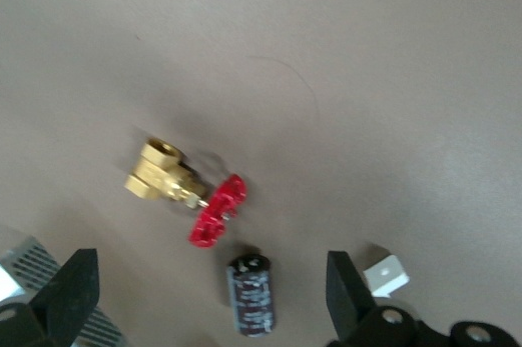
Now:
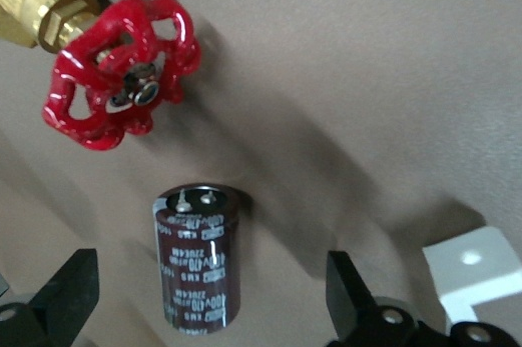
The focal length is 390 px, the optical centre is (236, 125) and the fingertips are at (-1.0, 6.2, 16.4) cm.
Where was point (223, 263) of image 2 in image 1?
[269, 295]
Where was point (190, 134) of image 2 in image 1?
[239, 230]
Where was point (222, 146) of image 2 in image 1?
[255, 234]
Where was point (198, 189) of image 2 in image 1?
[247, 258]
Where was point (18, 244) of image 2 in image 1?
[135, 309]
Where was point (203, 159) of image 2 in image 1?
[246, 242]
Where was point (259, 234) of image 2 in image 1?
[280, 277]
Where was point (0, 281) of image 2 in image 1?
[122, 336]
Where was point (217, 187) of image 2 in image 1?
[255, 255]
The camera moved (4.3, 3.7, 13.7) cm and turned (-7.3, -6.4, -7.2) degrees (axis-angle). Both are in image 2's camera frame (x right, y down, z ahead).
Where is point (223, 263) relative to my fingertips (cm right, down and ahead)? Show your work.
Same point in image 1: (269, 295)
Lens distortion: small
Without the rotation = (269, 295) rotated by (7.3, 6.4, 7.2) degrees = (293, 246)
Shift in x = 293 - 223 = 70 px
Pixels from centre = 293 - 236 = 57 px
Depth = (focal length * move right - pixels from centre * move ahead) / shift = (390 * 4.3 - 57 * 13.7) / 70 = (1677 - 780.9) / 70 = 896.1 / 70 = 12.8 cm
Right of the camera = (x - centre x) * depth / focal length = (223 - 236) * 12.8 / 390 = -0.4 cm
Down from the camera = (y - centre y) * depth / focal length = (263 - 125) * 12.8 / 390 = 4.5 cm
From the fingertips = (right, down, depth) - fingertips = (-0.4, 4.5, 12.8) - (-1.0, 6.2, 16.4) = (0.6, -1.7, -3.6) cm
If I closed now, would that point be between the fingertips? no
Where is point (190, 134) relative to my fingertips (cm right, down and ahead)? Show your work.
Same point in image 1: (239, 230)
Lens distortion: small
Without the rotation = (239, 230) rotated by (7.3, 6.4, 7.2) degrees = (272, 181)
Shift in x = 272 - 190 = 82 px
Pixels from centre = 272 - 236 = 36 px
Depth = (focal length * move right - pixels from centre * move ahead) / shift = (390 * 4.3 - 36 * 13.7) / 82 = (1677 - 493.2) / 82 = 1183.8 / 82 = 14.4 cm
Right of the camera = (x - centre x) * depth / focal length = (190 - 236) * 14.4 / 390 = -1.7 cm
Down from the camera = (y - centre y) * depth / focal length = (134 - 125) * 14.4 / 390 = 0.3 cm
From the fingertips = (right, down, depth) - fingertips = (-1.7, 0.3, 14.4) - (-1.0, 6.2, 16.4) = (-0.7, -5.9, -2.0) cm
If I closed now, would that point be between the fingertips? no
